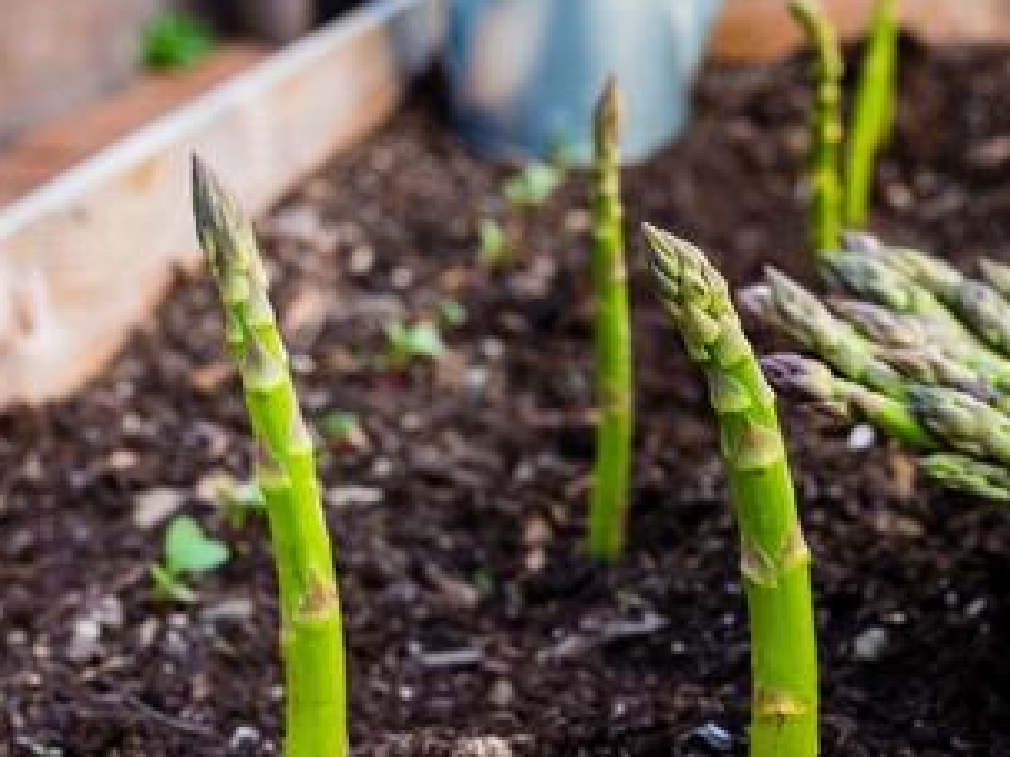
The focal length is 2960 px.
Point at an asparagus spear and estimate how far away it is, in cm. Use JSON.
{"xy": [609, 336], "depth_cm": 115.8}
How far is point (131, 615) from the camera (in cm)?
116.6
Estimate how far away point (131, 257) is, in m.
1.421
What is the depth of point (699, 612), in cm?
116.8
